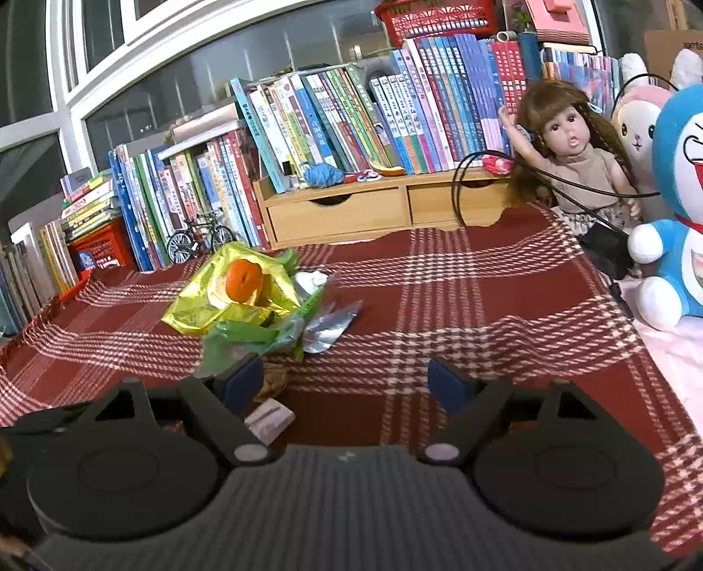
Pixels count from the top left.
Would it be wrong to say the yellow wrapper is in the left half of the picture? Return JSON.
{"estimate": "no"}
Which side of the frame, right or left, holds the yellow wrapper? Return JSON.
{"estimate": "left"}
